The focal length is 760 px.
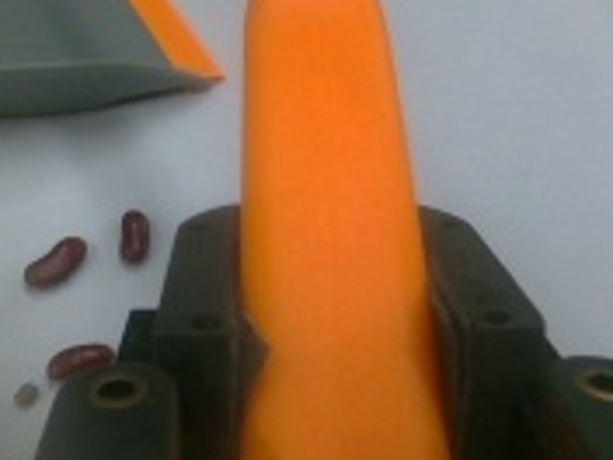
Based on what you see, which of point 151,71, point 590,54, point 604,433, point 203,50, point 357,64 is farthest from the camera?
point 590,54

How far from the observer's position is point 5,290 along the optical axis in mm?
182

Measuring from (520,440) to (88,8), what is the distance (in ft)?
0.707

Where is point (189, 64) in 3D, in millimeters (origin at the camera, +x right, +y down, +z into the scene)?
(-37, -52, 237)

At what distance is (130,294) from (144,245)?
15 mm

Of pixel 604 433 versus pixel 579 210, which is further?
pixel 579 210

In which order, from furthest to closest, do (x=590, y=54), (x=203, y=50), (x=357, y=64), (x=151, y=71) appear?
1. (x=590, y=54)
2. (x=203, y=50)
3. (x=151, y=71)
4. (x=357, y=64)

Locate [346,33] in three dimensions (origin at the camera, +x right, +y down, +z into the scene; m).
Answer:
(0.005, -0.023, 0.089)

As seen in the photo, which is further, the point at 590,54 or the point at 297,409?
the point at 590,54

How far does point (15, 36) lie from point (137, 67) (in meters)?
0.054

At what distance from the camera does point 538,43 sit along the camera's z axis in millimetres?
275

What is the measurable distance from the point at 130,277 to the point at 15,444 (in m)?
0.050

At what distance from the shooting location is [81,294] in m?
0.184

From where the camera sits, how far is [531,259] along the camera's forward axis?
0.211 metres

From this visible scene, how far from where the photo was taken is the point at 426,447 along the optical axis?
7.5cm

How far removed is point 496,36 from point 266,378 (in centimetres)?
22.5

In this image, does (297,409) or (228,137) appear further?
(228,137)

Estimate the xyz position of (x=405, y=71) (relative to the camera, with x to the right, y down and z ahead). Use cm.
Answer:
(3.3, -5.3, 25.6)

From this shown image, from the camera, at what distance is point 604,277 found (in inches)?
8.30

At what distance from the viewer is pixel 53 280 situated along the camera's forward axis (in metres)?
0.184

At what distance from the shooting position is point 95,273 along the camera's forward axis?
7.43 inches

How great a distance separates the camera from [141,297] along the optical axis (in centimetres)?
18.6

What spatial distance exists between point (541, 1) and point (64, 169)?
0.625 feet
